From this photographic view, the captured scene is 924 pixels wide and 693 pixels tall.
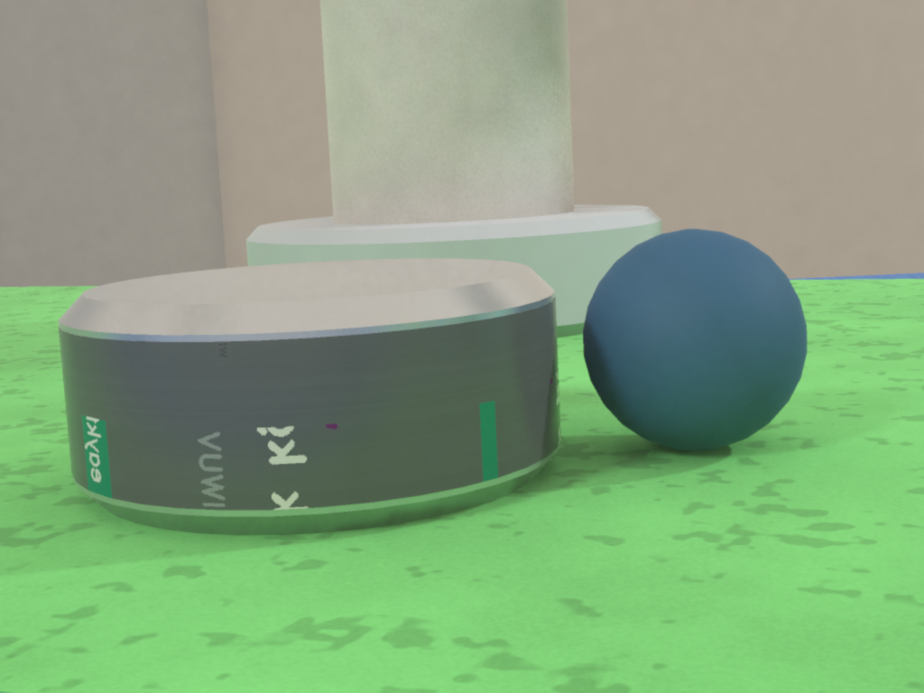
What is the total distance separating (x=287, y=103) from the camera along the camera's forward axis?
439.8 centimetres

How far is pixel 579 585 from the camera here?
16.9 centimetres

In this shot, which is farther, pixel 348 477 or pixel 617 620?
pixel 348 477

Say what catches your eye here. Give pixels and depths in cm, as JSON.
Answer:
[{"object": "can", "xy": [310, 392], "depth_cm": 19.1}]

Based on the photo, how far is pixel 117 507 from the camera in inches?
8.09

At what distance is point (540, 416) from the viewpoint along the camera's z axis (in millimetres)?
216

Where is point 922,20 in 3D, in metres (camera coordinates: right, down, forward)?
(1.109, -0.785, 3.191)

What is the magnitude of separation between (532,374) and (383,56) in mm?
219

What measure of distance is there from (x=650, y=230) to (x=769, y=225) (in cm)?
317.2

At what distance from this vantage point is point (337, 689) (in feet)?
0.46

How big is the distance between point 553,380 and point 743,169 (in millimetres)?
3399

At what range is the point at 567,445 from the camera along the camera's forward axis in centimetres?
25.0

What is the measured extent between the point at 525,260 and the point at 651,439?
0.512 ft

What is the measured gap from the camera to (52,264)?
4.07 m

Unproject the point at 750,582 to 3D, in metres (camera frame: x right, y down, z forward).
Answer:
(0.036, 0.030, 0.167)

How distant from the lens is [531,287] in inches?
8.56

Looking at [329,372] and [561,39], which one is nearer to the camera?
[329,372]

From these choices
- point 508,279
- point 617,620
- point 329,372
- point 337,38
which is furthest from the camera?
point 337,38
